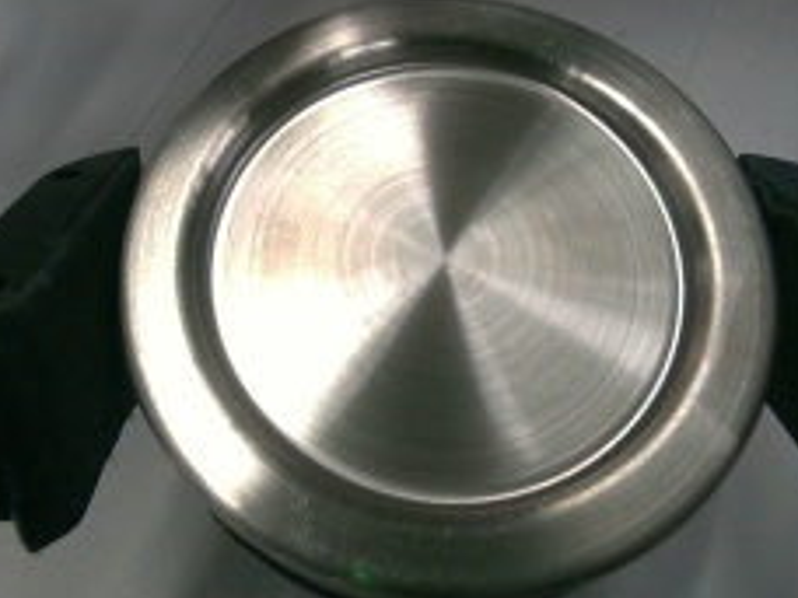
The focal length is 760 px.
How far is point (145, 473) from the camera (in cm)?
12.0
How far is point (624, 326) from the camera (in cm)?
8.1
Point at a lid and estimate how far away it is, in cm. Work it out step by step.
Location: (446, 264)
Endpoints: (264, 49), (633, 550)
Span in pixels = sqrt((633 - 264)**2 + (550 - 49)**2) = 622 px
True span ~ 6.7 cm
Depth = focal length * true span / span in pixels = 760 * 6.7 / 622 = 8.2 cm
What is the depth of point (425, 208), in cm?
8.6
